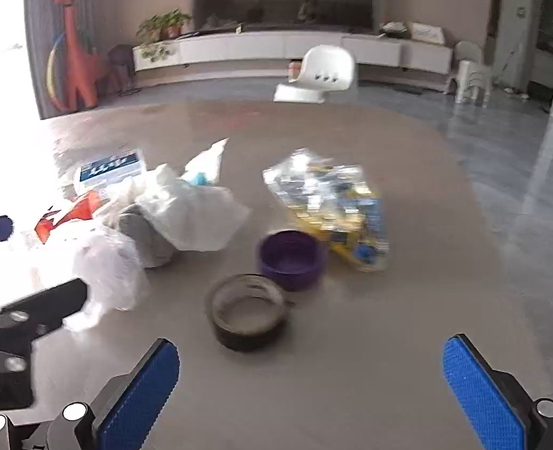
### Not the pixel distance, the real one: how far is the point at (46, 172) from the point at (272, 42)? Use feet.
8 feet

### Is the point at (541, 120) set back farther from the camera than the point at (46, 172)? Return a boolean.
True

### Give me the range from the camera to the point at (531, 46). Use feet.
10 feet

